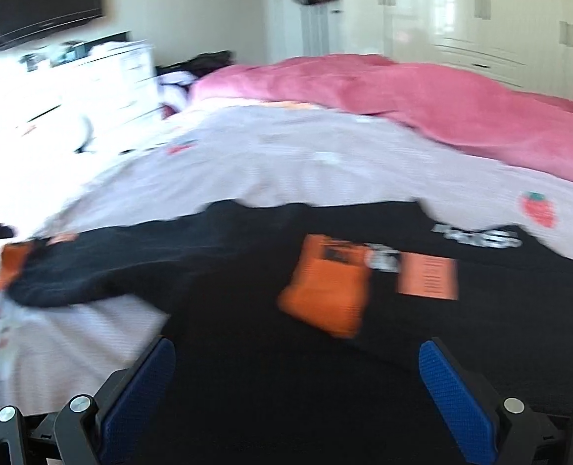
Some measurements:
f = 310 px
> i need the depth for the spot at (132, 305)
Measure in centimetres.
The spot at (132, 305) sits about 23.0 centimetres away.
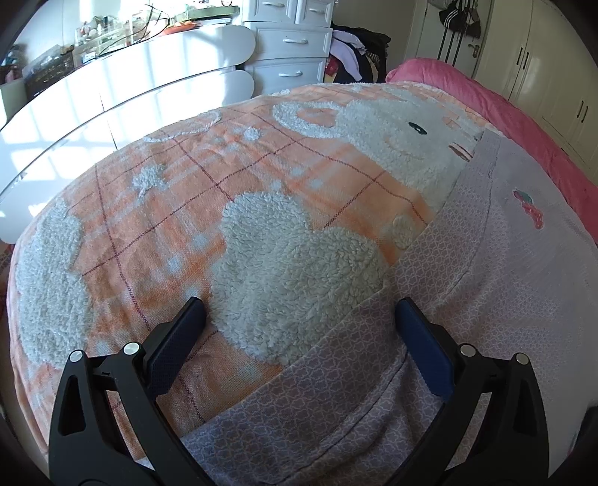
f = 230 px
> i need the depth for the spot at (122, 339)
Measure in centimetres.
The spot at (122, 339) sits about 7.8 centimetres away.
